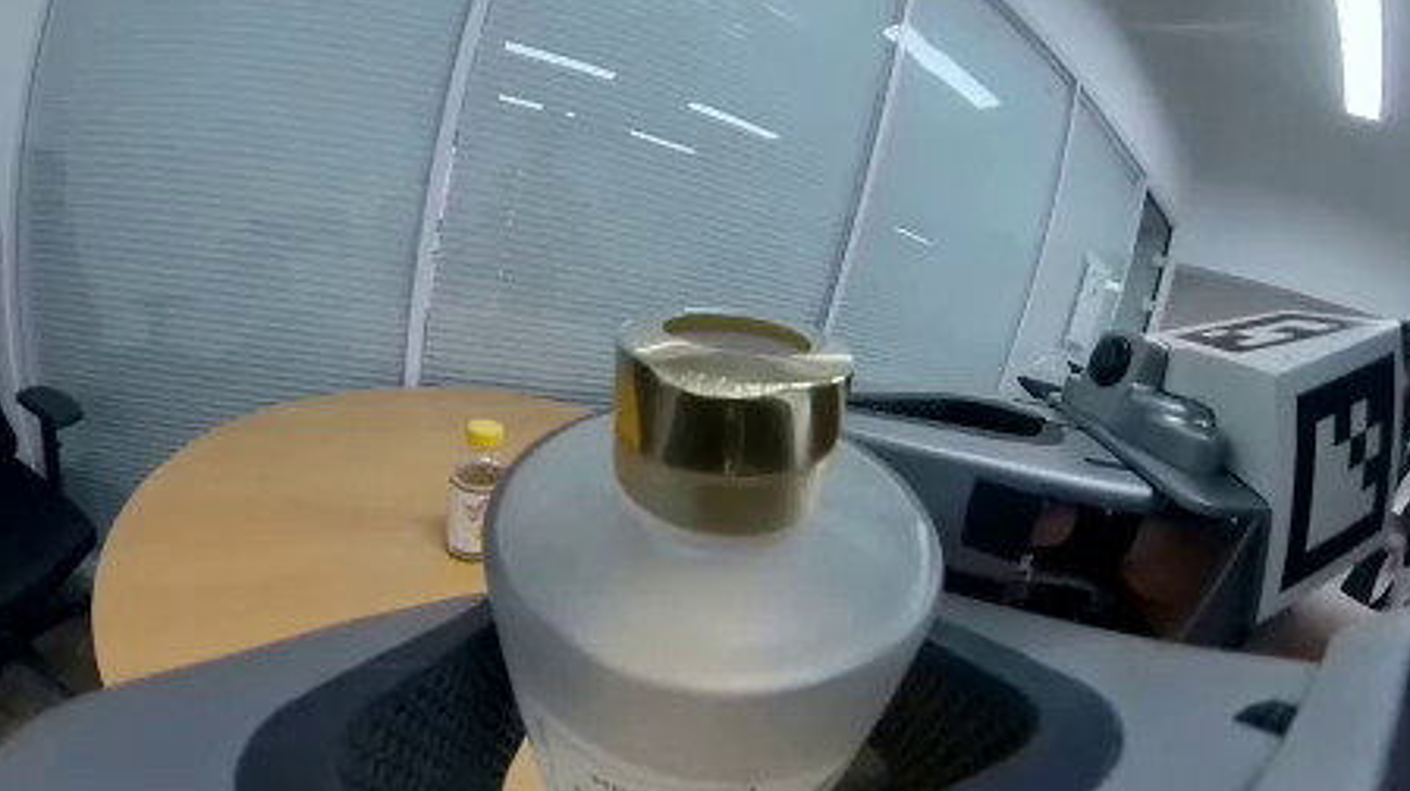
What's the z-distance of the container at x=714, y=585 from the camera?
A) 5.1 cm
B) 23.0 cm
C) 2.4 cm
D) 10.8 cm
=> A
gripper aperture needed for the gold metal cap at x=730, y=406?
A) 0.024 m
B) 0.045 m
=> A
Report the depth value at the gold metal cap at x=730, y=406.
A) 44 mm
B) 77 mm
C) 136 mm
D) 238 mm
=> A
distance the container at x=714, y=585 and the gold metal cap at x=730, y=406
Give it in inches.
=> 0.9 in
